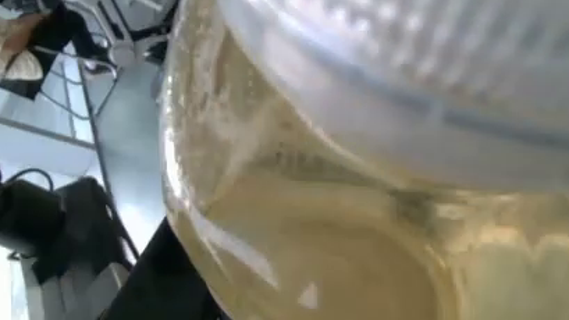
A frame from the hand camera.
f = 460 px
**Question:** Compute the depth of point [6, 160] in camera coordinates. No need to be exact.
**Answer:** 9 ft

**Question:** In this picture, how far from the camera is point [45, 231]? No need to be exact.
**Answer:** 2 ft

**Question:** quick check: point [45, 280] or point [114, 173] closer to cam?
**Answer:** point [45, 280]

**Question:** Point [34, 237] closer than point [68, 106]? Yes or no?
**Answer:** yes

